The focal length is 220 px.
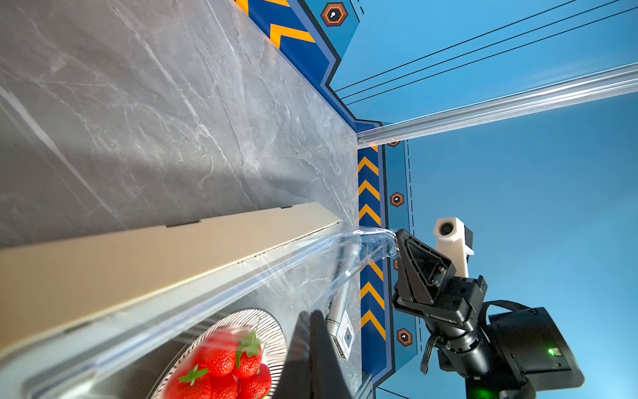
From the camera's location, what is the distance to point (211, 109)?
293 millimetres

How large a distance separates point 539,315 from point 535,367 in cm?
5.3

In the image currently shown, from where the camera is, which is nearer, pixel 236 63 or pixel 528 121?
pixel 236 63

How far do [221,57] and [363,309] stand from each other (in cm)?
74.3

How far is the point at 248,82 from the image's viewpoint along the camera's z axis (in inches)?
13.94

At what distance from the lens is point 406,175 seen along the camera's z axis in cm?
73.8

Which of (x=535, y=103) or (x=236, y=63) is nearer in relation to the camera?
(x=236, y=63)

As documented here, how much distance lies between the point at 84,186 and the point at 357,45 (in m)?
0.480

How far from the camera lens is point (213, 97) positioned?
0.297 m

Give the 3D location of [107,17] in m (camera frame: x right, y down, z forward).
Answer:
(-0.190, -0.156, 0.207)

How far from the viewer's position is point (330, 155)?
0.576 metres

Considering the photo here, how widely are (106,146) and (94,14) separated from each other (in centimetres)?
11.1

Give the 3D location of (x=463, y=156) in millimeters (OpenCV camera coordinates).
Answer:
(446, -109, 659)

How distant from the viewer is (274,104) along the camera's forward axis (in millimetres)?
406

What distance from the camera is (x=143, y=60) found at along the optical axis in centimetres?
23.0

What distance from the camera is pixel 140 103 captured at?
225mm

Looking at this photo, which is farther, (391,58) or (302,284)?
(391,58)

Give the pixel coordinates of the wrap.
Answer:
(366, 242)
